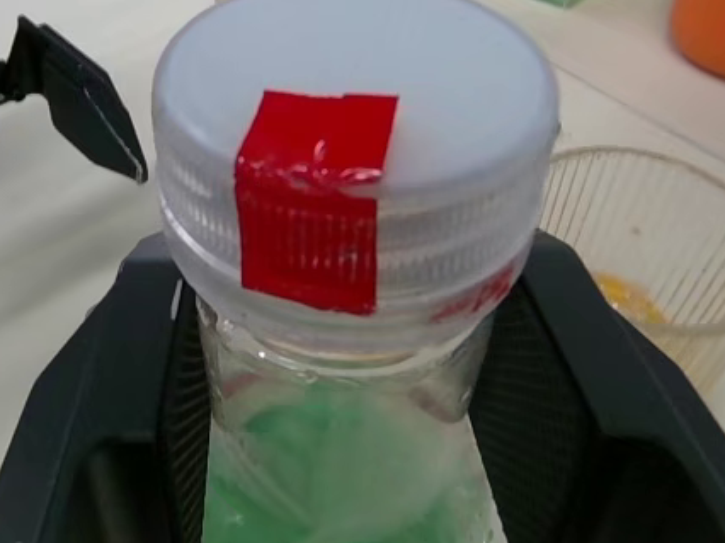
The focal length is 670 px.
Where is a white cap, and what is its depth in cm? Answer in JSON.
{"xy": [356, 150], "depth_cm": 5.4}
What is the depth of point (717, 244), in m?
0.187
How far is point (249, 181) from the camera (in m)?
0.054
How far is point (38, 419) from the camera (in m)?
0.059
